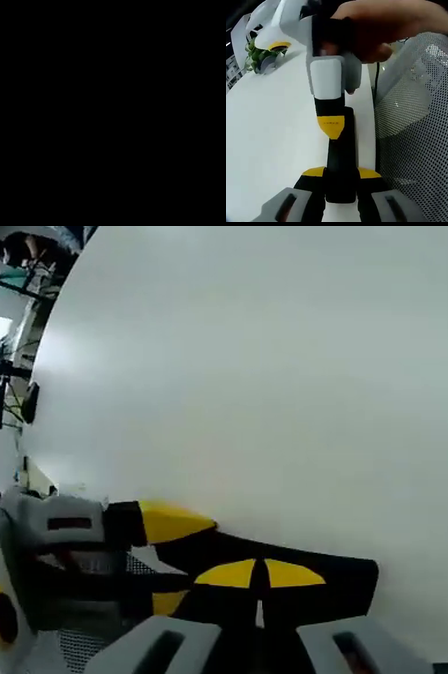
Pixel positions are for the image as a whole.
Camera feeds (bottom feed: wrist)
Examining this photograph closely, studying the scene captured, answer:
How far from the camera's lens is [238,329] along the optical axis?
0.153 meters

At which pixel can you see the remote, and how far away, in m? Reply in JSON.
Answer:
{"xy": [345, 577], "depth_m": 0.098}

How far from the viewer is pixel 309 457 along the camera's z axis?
0.126 metres

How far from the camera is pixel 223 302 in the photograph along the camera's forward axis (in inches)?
6.37

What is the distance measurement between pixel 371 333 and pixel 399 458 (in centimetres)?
7.1

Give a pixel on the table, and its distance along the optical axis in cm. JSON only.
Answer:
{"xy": [332, 381], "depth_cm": 11.9}

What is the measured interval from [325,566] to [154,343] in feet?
0.710

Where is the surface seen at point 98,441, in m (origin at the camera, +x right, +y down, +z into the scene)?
(-0.140, -0.009, 0.247)

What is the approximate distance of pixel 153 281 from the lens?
218 millimetres

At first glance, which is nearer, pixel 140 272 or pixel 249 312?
pixel 249 312

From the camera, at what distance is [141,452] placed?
0.202 meters

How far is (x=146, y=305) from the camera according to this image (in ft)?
0.710

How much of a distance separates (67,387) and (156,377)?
0.780 ft

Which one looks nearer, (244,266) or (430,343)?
(430,343)

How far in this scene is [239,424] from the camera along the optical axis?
15.0 centimetres

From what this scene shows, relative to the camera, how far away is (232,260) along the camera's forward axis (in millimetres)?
160

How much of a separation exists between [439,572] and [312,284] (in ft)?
0.632

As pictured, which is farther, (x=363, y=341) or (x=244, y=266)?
(x=244, y=266)

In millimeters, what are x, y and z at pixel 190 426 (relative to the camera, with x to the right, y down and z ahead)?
(-24, -17, 172)
